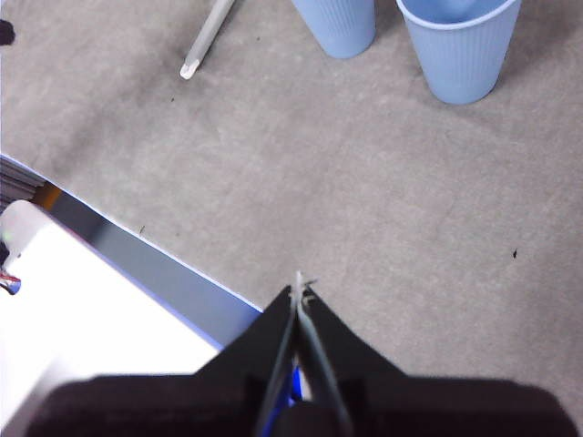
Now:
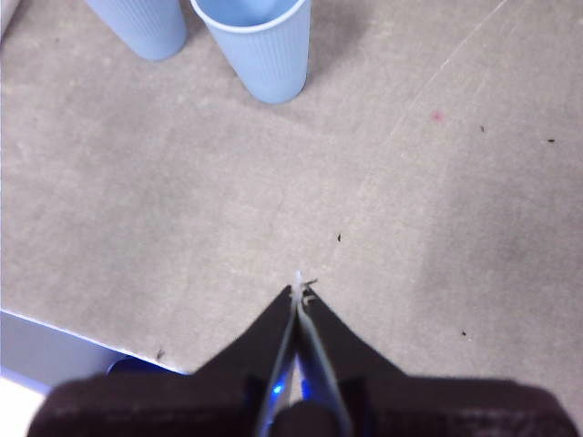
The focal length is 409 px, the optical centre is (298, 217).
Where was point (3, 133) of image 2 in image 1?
[207, 118]
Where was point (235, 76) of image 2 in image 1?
[418, 76]
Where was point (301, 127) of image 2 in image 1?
[485, 130]
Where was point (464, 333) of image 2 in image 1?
out of view
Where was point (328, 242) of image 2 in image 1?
[501, 257]
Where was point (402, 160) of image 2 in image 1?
out of view
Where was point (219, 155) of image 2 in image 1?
[392, 153]
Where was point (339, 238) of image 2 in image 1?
[515, 255]
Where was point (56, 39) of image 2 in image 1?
[258, 38]
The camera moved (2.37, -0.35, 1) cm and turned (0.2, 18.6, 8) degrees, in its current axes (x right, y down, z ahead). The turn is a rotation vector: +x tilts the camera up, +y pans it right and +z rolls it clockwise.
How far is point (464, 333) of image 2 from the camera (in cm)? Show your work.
Match in image 1: out of view, so can't triangulate
Depth by eye ≈ 30.0 cm
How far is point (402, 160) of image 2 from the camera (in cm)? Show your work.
Match in image 1: out of view, so can't triangulate
Depth by eye ≈ 33.8 cm
